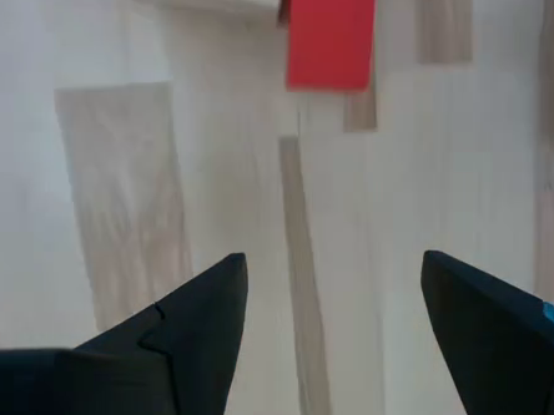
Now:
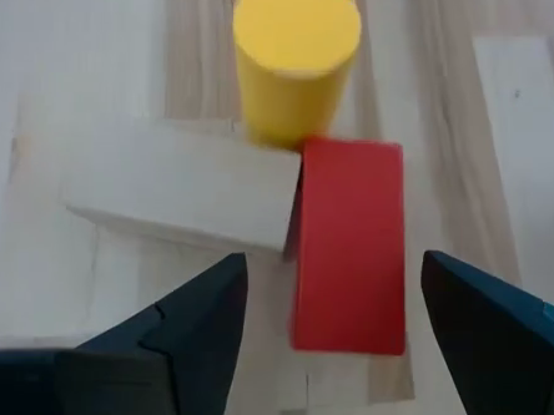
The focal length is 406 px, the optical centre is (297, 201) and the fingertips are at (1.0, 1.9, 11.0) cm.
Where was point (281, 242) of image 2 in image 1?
[276, 4]
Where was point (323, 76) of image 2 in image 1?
out of view
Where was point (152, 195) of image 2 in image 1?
out of view
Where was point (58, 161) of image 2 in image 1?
out of view
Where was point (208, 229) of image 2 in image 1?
out of view
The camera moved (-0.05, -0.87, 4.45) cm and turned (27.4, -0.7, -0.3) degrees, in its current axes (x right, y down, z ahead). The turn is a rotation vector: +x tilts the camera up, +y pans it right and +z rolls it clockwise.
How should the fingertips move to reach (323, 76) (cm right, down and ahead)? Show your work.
Match in image 1: out of view, so can't triangulate
Depth by eye ≈ 9.3 cm
Right of the camera = (x - centre x) · depth / focal length = (323 - 297) · 9.3 / 406 = 0.6 cm
Down from the camera = (y - centre y) · depth / focal length = (76 - 201) · 9.3 / 406 = -2.9 cm
Offset = (right, down, depth) - fingertips = (0.6, -2.9, 9.3) - (1.0, 1.9, 11.0) = (-0.4, -4.8, -1.7) cm
Between the fingers? no
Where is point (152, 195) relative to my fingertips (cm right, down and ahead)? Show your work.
Match in image 1: out of view, so can't triangulate
Depth by eye ≈ 11.2 cm
Right of the camera = (x - centre x) · depth / focal length = (152 - 297) · 11.2 / 406 = -4.0 cm
Down from the camera = (y - centre y) · depth / focal length = (195 - 201) · 11.2 / 406 = -0.2 cm
Offset = (right, down, depth) - fingertips = (-4.0, -0.2, 11.2) - (1.0, 1.9, 11.0) = (-5.0, -2.1, 0.2) cm
Between the fingers? no
